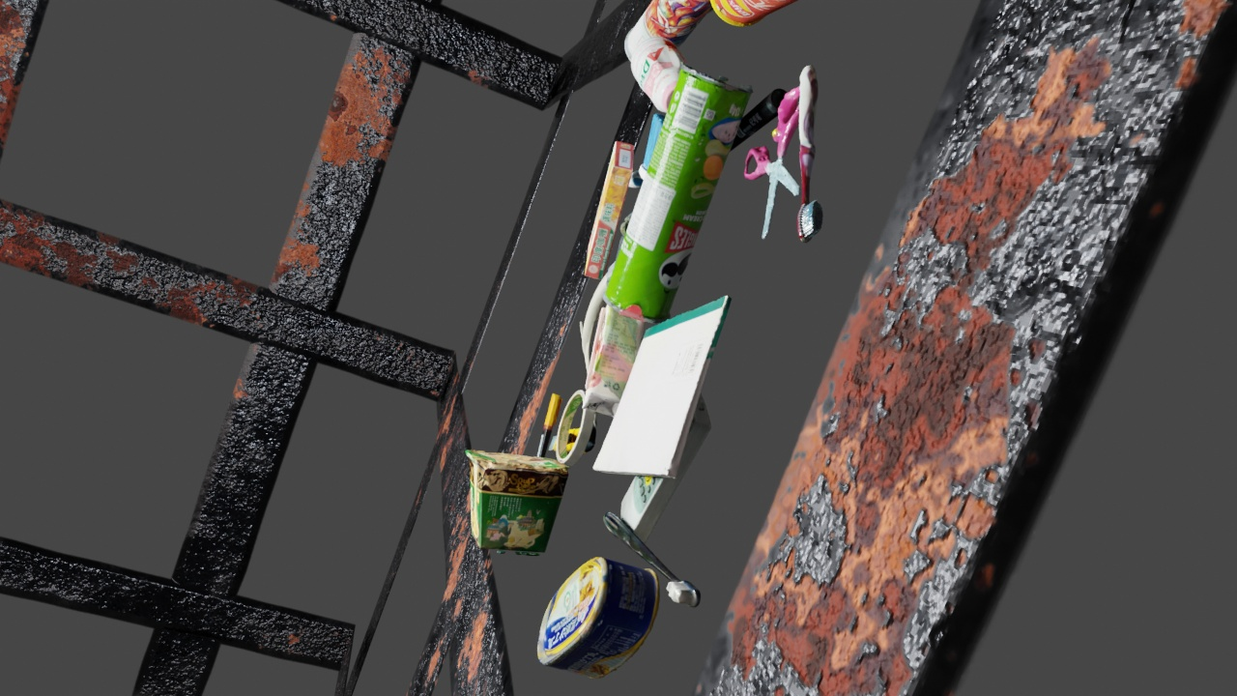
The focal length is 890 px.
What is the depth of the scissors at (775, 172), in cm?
74.3
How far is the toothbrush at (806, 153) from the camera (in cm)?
67.8
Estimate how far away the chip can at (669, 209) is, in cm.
83.9
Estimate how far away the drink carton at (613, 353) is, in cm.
93.3
